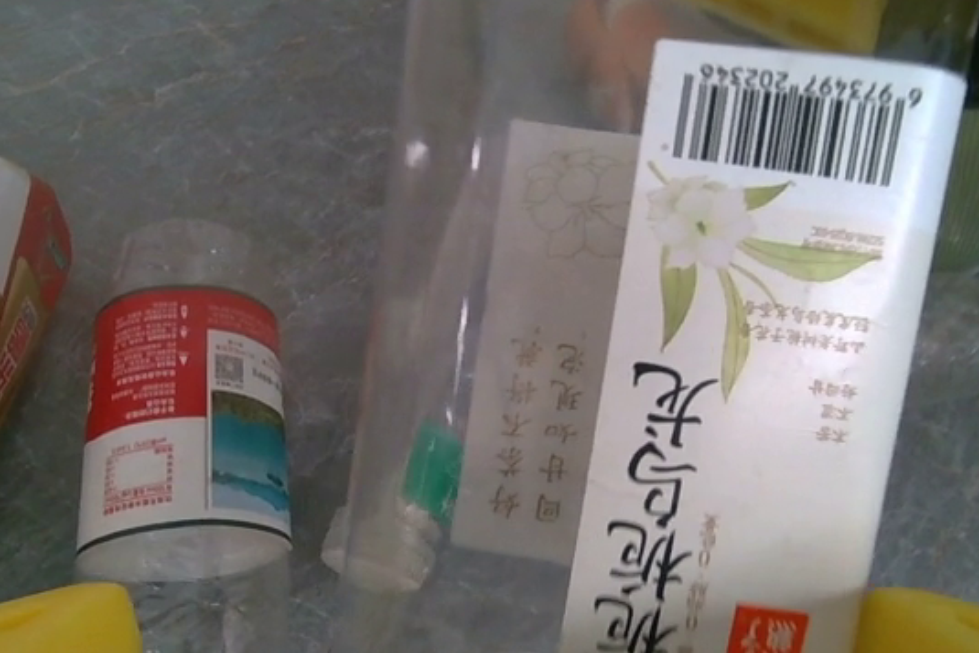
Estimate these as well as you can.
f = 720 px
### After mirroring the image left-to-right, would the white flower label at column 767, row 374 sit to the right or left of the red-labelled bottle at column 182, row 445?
left

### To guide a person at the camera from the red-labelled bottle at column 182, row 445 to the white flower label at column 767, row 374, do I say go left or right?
right

